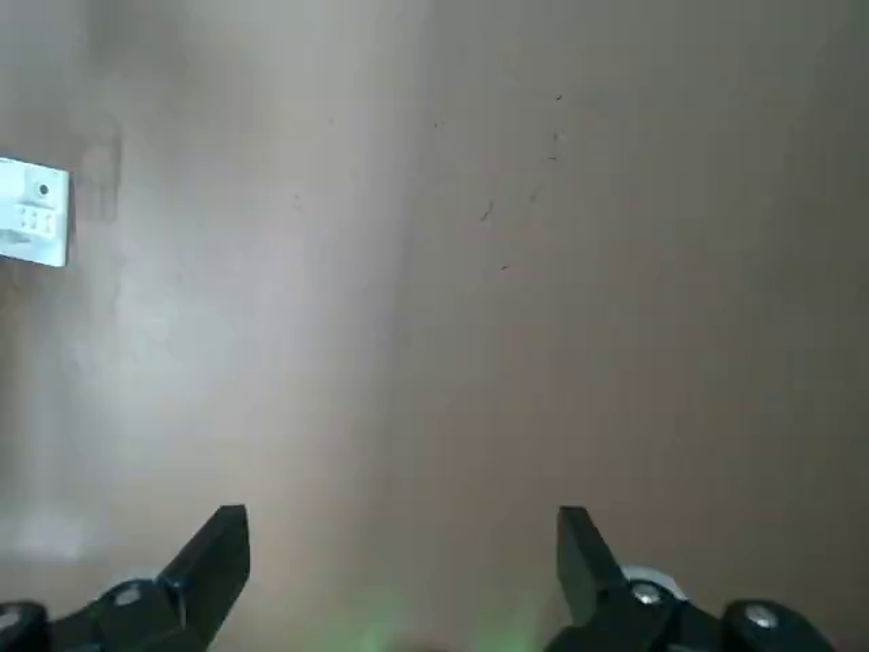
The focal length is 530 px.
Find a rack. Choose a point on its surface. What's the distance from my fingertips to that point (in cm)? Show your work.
Where the fingertips would meet: pixel (407, 512), depth: about 15.6 cm
Rack: pixel (34, 231), depth: about 53.8 cm
Ahead = object depth - fingertip depth = 53.8 - 15.6 = 38.2 cm
Right of the fingertips: about -40.6 cm
Down from the fingertips: about -15.5 cm
Total distance = sqrt(ahead^2 + right^2 + down^2) = sqrt(38.2^2 + (-40.6)^2 + (-15.5)^2) = 57.9 cm
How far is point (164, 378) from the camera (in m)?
0.584
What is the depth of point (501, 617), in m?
0.653
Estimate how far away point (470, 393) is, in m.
0.583
